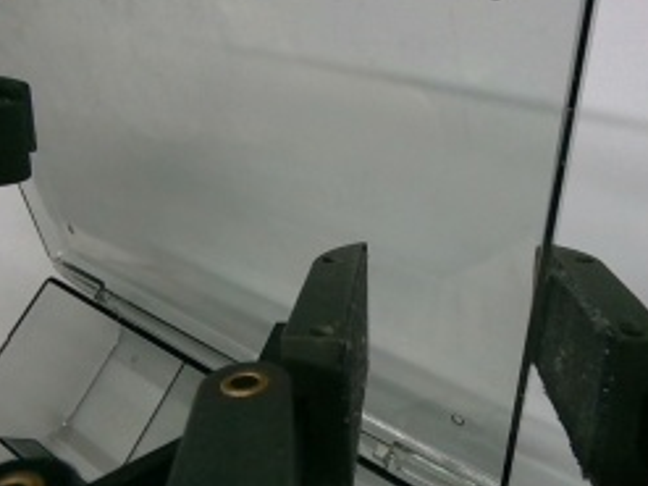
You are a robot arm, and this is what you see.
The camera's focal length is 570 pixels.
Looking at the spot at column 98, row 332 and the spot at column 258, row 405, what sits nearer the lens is the spot at column 258, row 405.
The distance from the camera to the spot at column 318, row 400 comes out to 7.4 cm.
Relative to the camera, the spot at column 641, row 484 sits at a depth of 7.1 cm.
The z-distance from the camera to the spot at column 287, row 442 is 6.1 cm.
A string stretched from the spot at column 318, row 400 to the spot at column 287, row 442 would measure 1.3 cm.
